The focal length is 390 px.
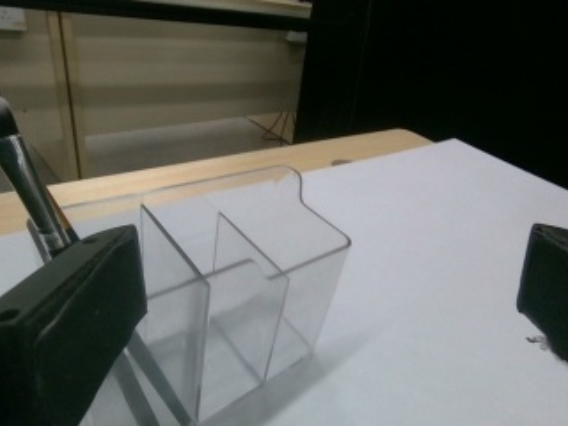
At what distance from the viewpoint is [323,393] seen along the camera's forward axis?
21.6cm

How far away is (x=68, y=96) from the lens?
127.2cm

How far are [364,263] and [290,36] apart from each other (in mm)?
1712

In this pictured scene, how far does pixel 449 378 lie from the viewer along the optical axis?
238mm

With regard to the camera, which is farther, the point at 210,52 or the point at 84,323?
the point at 210,52

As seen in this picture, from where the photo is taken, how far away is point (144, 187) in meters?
0.405

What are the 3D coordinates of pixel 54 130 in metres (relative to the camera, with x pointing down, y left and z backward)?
(-0.277, 0.769, -1.301)

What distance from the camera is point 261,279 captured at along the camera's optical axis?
6.11 inches

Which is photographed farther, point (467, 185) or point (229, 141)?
point (229, 141)

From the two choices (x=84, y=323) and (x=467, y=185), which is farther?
(x=467, y=185)

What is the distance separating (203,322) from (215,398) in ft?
0.204

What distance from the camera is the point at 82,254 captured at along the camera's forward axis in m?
0.075

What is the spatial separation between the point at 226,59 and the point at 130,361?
167.0cm

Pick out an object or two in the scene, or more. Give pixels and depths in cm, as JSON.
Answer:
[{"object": "brush", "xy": [18, 167], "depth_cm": 12.8}, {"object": "organizer", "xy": [245, 267], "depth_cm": 14.4}]

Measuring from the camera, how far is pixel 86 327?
68 mm

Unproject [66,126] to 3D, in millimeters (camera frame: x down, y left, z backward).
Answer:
(-292, 736, -1316)

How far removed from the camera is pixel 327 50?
4.609ft

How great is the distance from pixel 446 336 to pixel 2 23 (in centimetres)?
132.0
